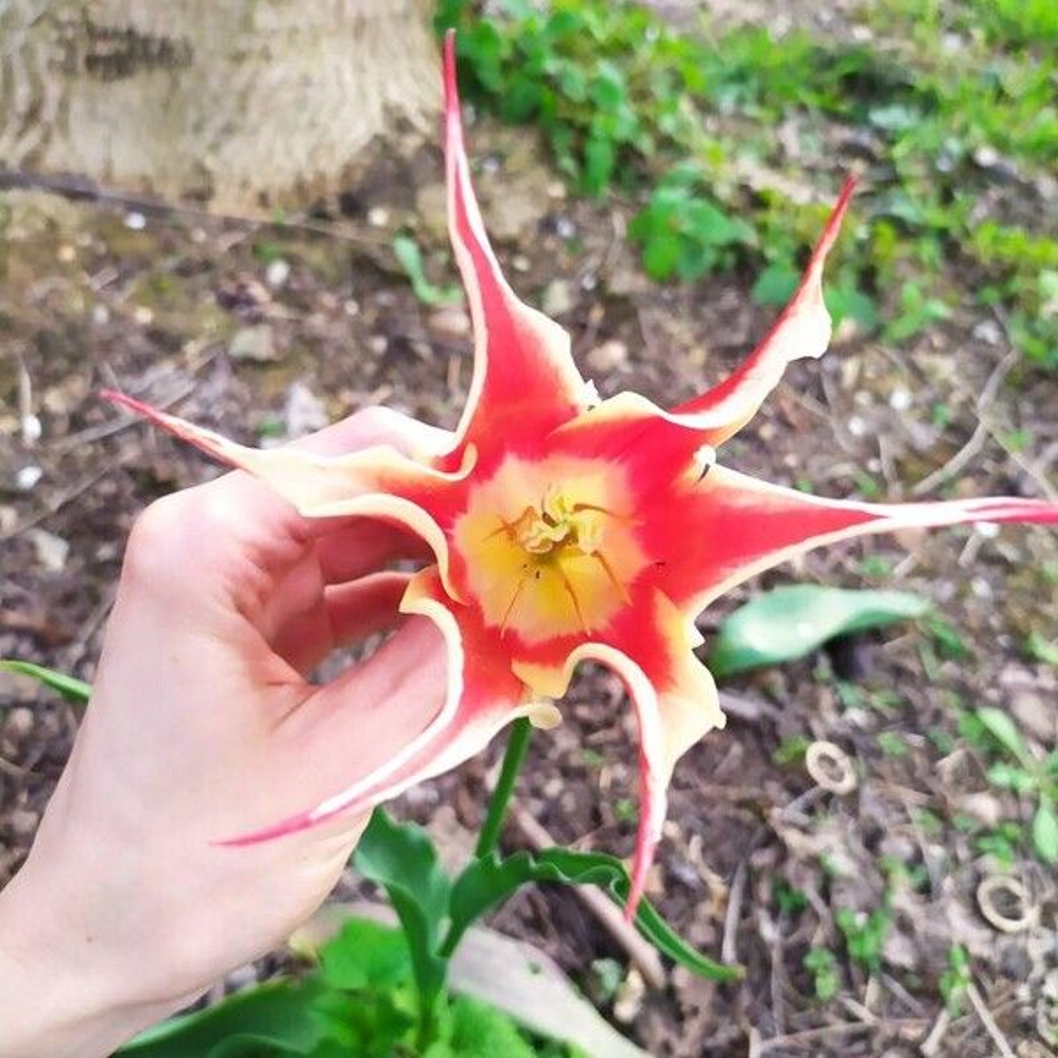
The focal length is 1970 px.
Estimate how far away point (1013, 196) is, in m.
0.862
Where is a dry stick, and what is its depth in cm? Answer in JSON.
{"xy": [598, 907], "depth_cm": 58.8}
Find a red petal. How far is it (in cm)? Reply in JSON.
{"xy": [501, 321], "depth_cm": 35.7}
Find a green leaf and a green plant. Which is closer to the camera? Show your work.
Green leaf: at (572, 873), depth ≈ 42.5 cm
Green plant: at (803, 623), depth ≈ 64.6 cm
Comparison: 42.5 < 64.6
Closer to the camera: green leaf
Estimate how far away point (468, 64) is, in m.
0.784
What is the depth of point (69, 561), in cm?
63.2
